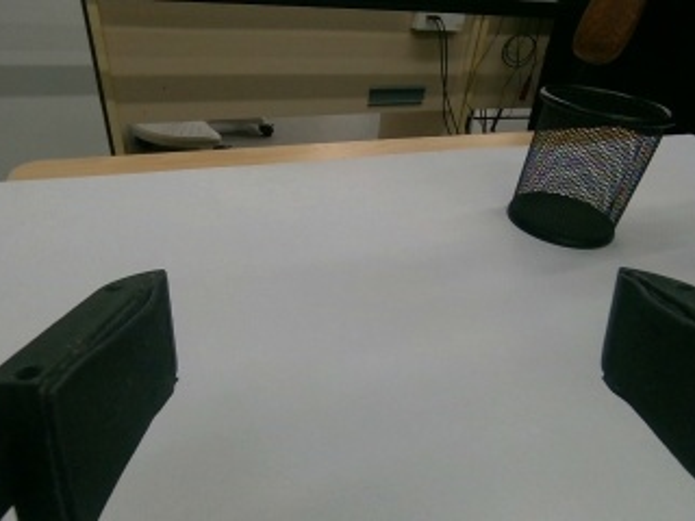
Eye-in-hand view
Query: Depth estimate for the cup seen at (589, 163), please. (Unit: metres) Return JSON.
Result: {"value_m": 0.326}
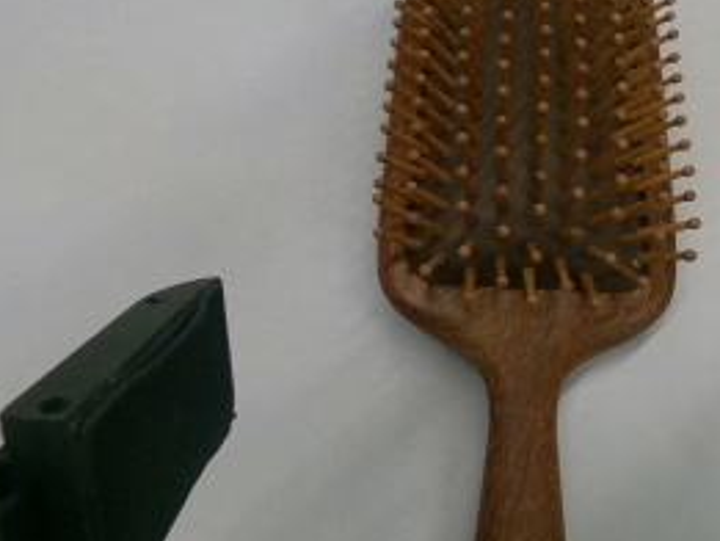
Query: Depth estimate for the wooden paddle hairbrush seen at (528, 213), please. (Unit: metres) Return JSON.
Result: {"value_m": 0.153}
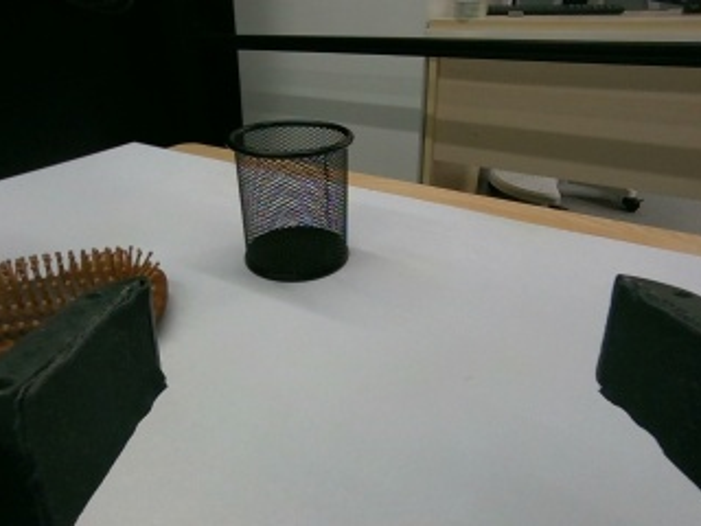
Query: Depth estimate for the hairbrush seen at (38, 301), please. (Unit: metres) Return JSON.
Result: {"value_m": 0.276}
